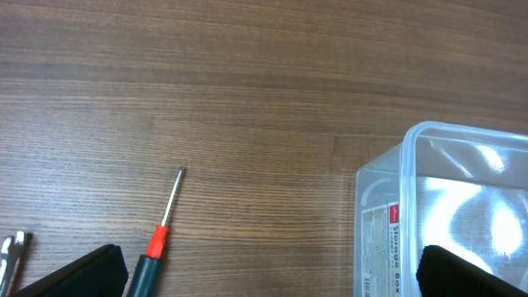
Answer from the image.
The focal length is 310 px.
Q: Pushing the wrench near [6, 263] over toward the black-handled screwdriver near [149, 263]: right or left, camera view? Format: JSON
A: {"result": "right"}
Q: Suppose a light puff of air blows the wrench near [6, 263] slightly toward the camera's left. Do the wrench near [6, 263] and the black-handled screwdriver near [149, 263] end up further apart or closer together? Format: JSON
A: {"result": "further apart"}
